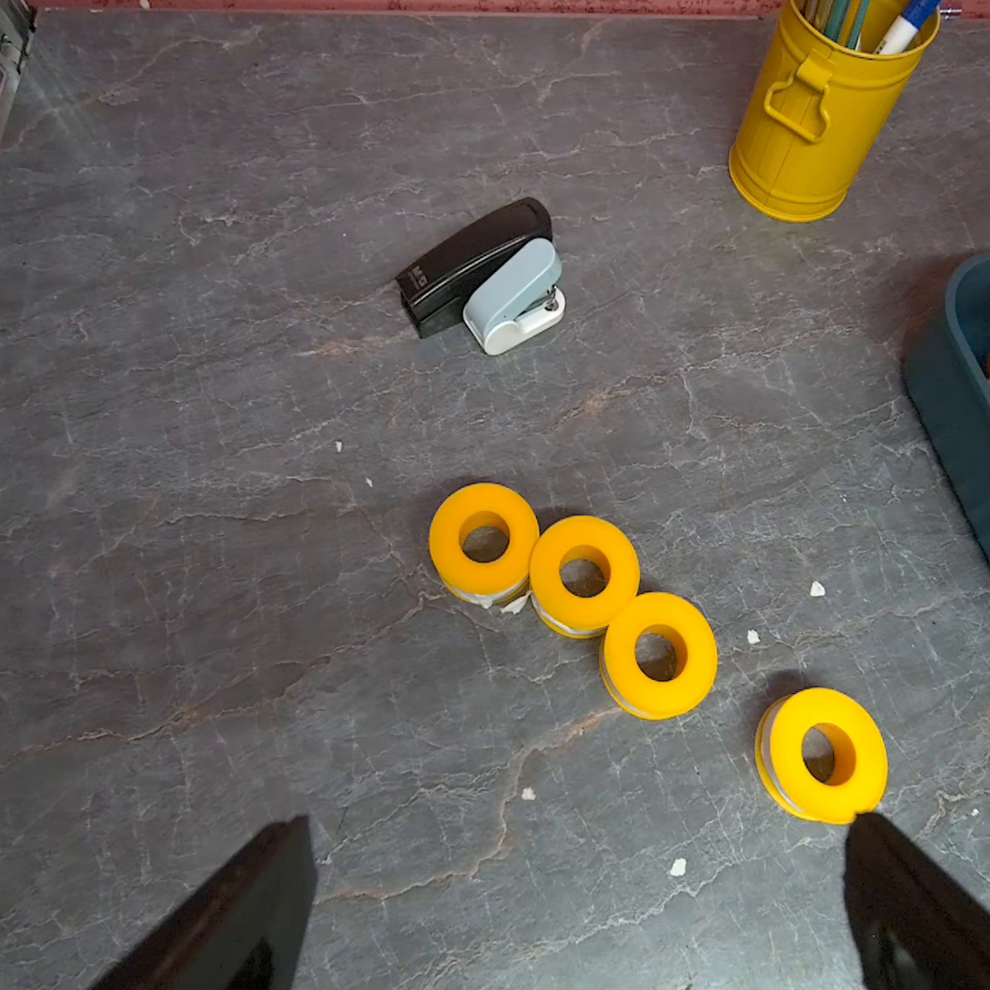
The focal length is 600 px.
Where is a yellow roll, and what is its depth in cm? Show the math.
Pixel: (655, 698)
Edge pixels: (616, 701), (702, 615)
Size in the image = sqrt((702 - 616)^2 + (701 - 615)^2) = 122 px
Physical size ≈ 6.0 cm
Depth = focal length * physical size / size in the image = 600 * 6.0 / 122 = 29.5 cm
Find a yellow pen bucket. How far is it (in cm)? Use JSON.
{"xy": [827, 93], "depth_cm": 35.6}
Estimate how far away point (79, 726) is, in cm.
29.3
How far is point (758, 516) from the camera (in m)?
0.359
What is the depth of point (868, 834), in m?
0.088
